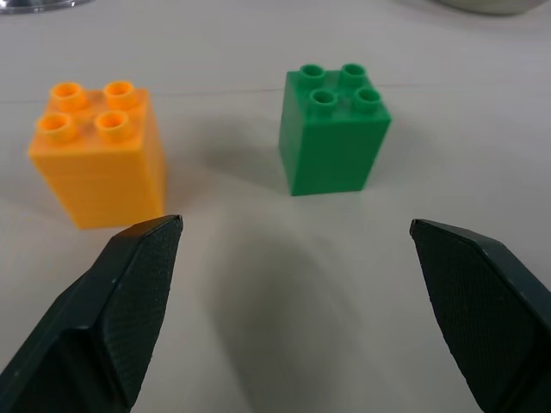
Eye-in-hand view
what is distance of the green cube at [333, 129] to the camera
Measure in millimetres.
122
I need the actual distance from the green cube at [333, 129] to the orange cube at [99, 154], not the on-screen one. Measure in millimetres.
78
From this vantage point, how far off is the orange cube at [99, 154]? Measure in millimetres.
104
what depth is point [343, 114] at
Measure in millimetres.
123
